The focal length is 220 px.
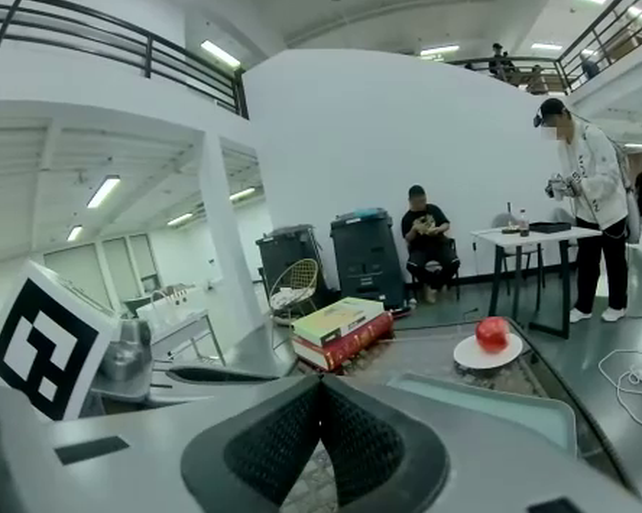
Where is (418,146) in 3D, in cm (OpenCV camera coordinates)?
(111.7, -127.5, 227.5)

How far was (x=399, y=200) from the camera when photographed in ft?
8.041

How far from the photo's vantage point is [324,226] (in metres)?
2.797

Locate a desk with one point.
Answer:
[535,240]

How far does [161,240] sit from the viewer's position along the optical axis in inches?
191.12

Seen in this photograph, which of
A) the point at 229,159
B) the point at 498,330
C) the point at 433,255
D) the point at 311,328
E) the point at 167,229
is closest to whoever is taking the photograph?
the point at 498,330

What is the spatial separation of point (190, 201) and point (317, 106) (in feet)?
10.972

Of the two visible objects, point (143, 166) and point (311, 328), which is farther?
point (143, 166)

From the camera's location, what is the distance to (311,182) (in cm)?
276.1

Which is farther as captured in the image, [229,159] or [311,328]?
[229,159]

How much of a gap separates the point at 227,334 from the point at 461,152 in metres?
3.601

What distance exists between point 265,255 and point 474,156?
102.46 inches

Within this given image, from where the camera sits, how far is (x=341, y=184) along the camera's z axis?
263.9 centimetres

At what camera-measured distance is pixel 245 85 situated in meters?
2.820

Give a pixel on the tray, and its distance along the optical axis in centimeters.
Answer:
(479,398), 30.0 centimeters

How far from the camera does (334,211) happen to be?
2727 millimetres

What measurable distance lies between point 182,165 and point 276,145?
57.83 inches

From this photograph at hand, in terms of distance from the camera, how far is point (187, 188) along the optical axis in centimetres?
384.9

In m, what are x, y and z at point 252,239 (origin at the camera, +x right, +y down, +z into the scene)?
(-1.395, -0.361, 4.335)
